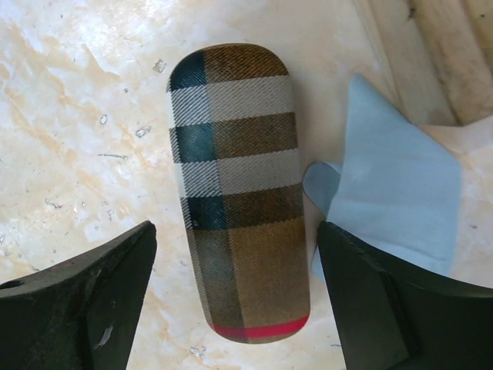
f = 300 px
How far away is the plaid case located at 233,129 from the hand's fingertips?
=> Roughly 49 millimetres
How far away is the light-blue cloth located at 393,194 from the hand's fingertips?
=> Roughly 82 millimetres
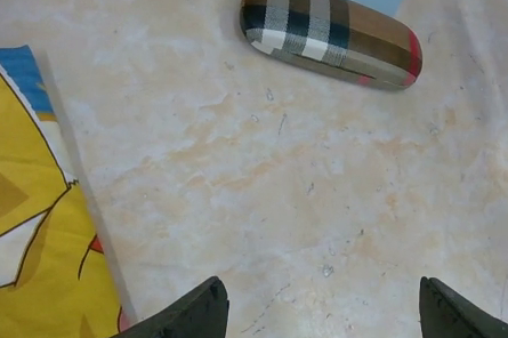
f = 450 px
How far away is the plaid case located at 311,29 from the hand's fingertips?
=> Roughly 254 millimetres
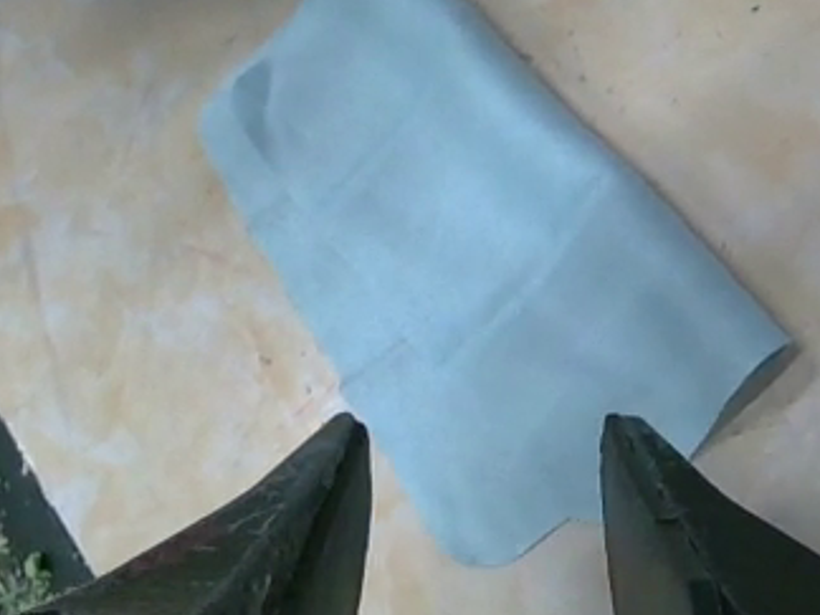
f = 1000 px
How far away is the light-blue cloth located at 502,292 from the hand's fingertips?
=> Roughly 52 millimetres
